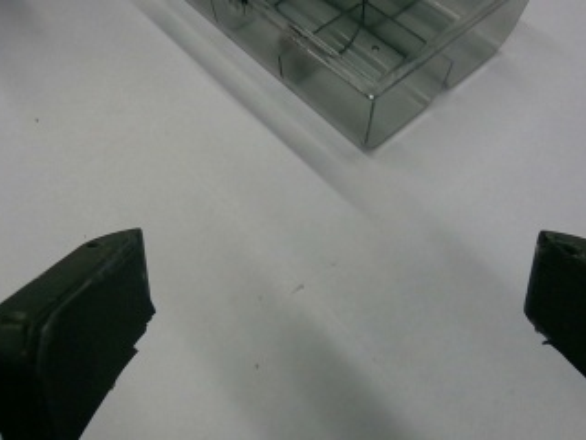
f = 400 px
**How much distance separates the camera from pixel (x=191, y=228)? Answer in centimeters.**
19

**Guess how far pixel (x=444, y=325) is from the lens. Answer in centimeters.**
16

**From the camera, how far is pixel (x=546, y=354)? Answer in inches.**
6

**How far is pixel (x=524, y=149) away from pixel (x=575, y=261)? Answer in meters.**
0.15

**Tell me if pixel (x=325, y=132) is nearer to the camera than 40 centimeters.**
yes

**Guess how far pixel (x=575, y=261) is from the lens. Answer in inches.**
3

